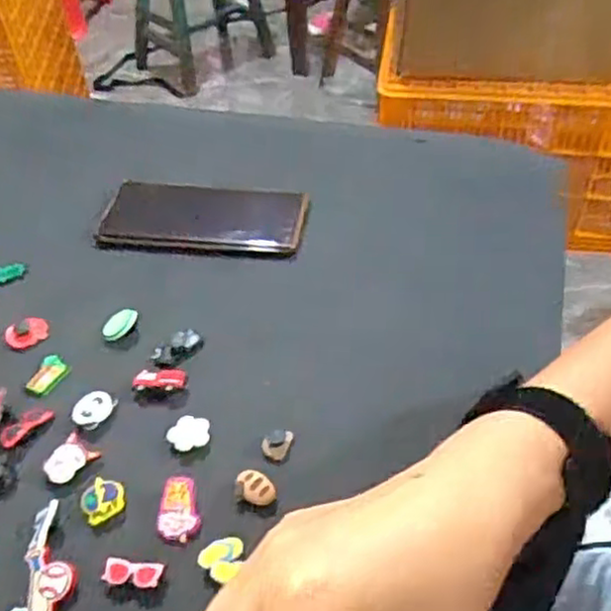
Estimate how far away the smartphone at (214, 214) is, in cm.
55.6
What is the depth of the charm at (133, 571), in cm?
35.9
